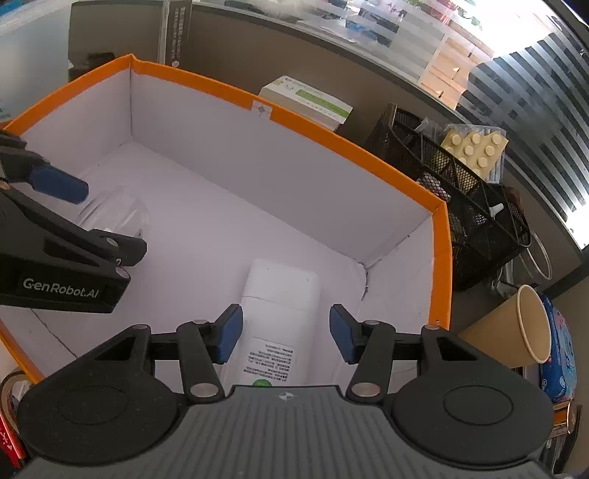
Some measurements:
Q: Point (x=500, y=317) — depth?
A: 18.3 centimeters.
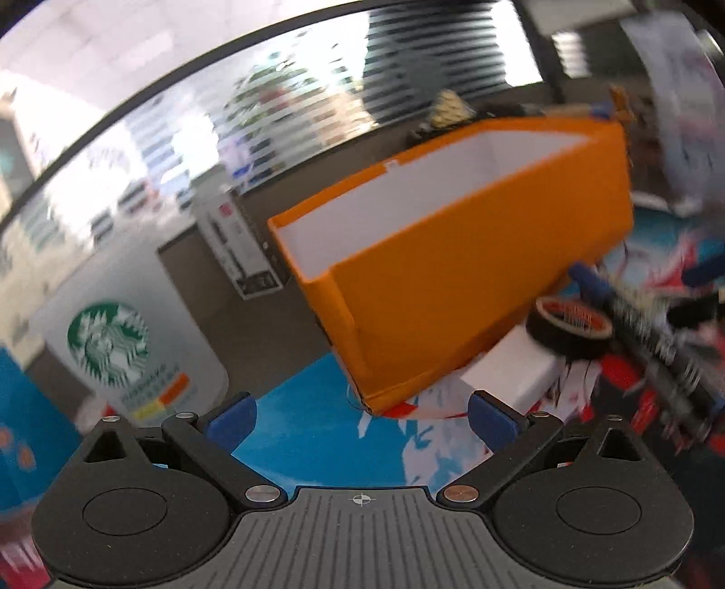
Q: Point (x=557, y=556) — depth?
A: 3.8 centimeters.
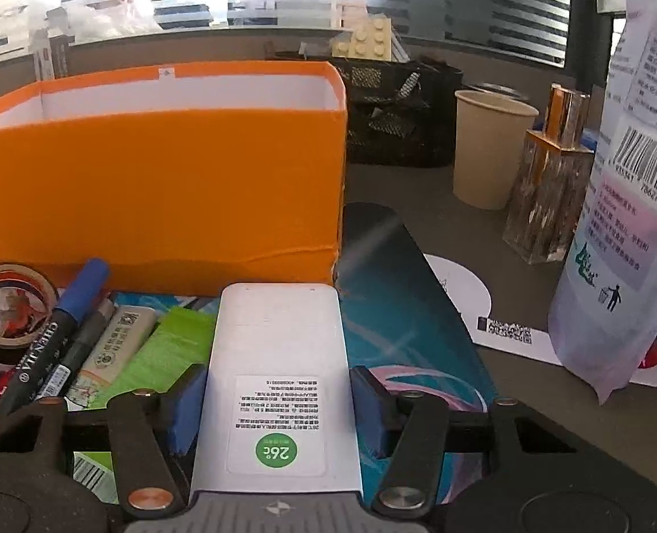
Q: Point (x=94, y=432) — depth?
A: 7.8 centimeters.
